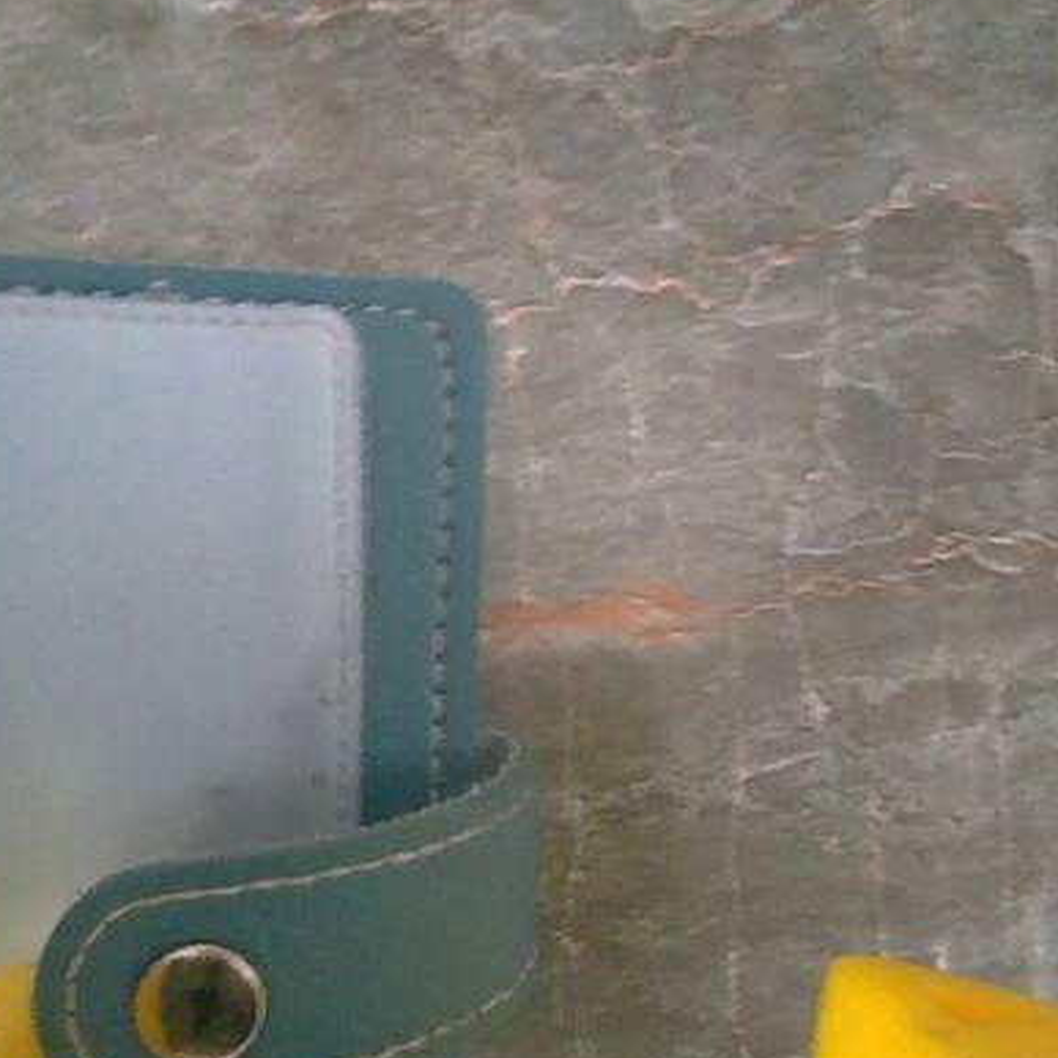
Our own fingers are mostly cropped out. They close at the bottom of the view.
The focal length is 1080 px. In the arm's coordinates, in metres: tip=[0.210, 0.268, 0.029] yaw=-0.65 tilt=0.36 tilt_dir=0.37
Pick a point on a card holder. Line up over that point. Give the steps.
Card holder: at (23, 598)
Going straight down, the gripper lands at: (462, 1008)
Error right in the picture: about -0.036 m
Error up in the picture: about 0.036 m
Picture right, in the arm's axes = (cos(yaw), sin(yaw)) = (cos(-0.65), sin(-0.65)) = (0.796, -0.605)
Picture up, in the arm's axes = (-sin(yaw), cos(yaw)) = (0.605, 0.796)
Move = error right * picture right + error up * picture up = -0.036 * (0.796, -0.605) + 0.036 * (0.605, 0.796) = (-0.007, 0.050) m
Goal = tip + move = (0.210, 0.268) + (-0.007, 0.050) = (0.203, 0.318) m
Distance to move = sqrt((-0.007)^2 + 0.050^2) = 0.050 m
Lined up already (within 0.02 m)? 0.050 >= 0.02, so no
